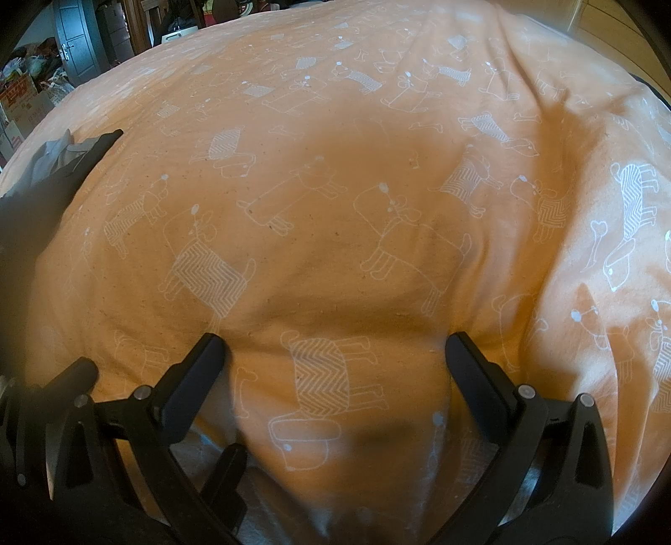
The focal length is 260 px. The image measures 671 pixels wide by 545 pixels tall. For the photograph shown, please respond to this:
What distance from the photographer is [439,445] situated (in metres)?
0.08

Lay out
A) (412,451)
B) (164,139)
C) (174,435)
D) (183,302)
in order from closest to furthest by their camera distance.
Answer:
(174,435), (412,451), (183,302), (164,139)

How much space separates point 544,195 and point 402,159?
9.4cm

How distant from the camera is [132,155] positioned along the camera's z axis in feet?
0.53

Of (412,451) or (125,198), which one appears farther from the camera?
(125,198)

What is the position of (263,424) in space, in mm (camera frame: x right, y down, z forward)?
(-29, 64, 91)

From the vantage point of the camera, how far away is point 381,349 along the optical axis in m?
0.10

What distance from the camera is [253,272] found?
11.3 centimetres

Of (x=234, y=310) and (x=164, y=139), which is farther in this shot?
(x=164, y=139)

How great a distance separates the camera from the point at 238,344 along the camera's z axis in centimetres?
10.7

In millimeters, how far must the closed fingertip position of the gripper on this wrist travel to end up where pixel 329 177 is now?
86

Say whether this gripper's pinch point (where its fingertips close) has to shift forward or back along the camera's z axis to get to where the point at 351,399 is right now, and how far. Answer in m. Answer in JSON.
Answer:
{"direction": "back", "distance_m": 0.035}

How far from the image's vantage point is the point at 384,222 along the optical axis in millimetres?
119

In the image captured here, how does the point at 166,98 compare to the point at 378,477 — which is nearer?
the point at 378,477

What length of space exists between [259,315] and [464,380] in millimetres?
89

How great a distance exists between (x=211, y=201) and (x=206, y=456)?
0.13 m

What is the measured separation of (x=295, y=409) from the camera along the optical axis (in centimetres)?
9.3

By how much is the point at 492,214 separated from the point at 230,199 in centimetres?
14.1

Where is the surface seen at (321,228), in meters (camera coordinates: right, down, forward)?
(-0.005, -0.019, 0.117)

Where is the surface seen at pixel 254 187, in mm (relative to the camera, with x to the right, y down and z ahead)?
(-43, -45, 133)

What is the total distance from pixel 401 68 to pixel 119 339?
1.052 ft

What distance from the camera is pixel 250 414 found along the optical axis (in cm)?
9.3

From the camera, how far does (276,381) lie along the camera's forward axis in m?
0.10

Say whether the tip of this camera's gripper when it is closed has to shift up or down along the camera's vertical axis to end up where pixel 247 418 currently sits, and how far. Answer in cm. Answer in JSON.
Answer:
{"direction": "down", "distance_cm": 2.7}

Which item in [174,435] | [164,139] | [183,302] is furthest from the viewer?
[164,139]

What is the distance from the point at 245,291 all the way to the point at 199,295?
0.99 inches

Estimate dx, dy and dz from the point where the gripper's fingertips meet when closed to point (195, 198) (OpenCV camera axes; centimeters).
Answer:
(-8.1, -7.8, 0.2)
